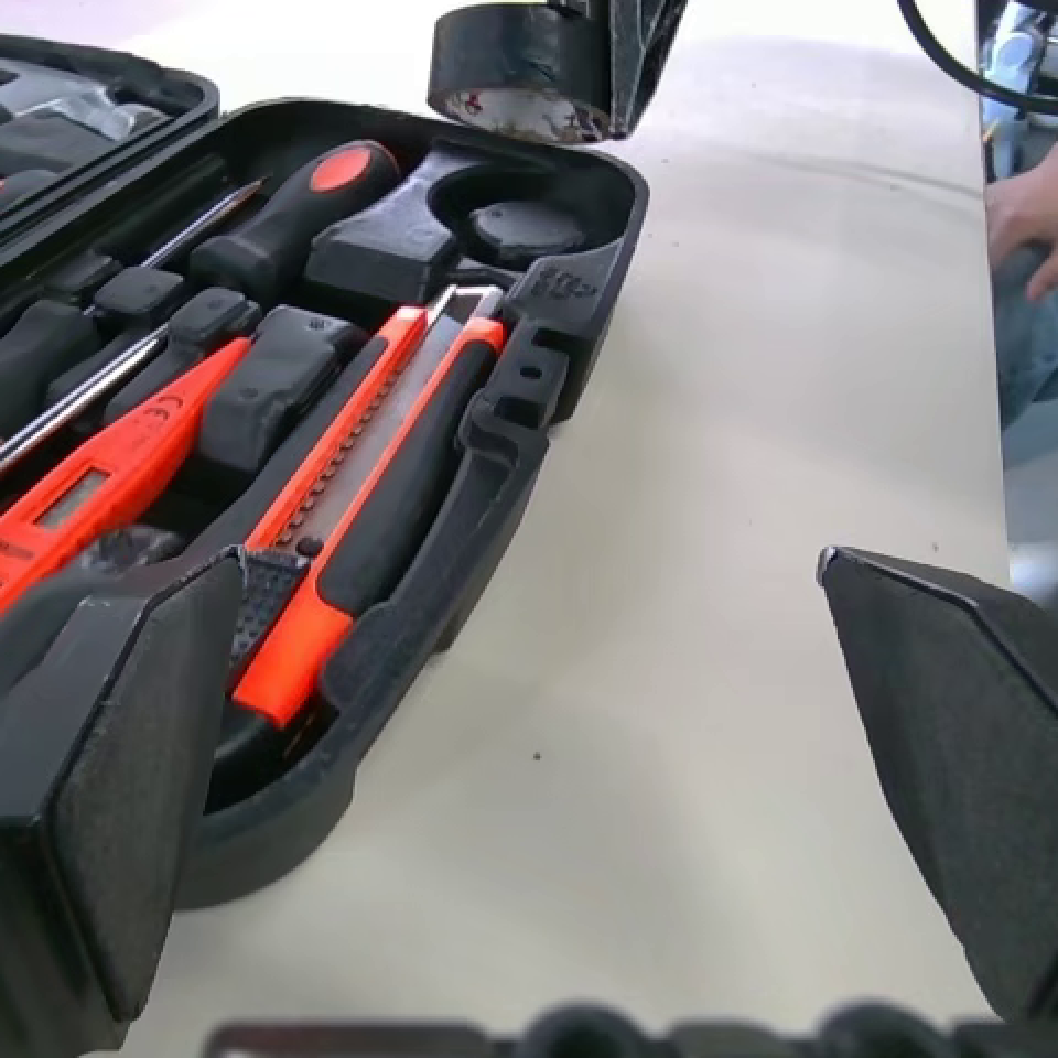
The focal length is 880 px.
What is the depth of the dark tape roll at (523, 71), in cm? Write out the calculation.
Actual span ≈ 4.6 cm
Endpoints: (433, 65), (606, 78)
Span in the image = sqrt((606 - 433)^2 + (78 - 65)^2) = 173 px
Distance = focal length * actual span / span in the image = 880 * 4.6 / 173 = 23.4 cm
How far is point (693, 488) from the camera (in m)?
0.203
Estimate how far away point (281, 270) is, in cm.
22.6
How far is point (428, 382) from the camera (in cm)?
19.6
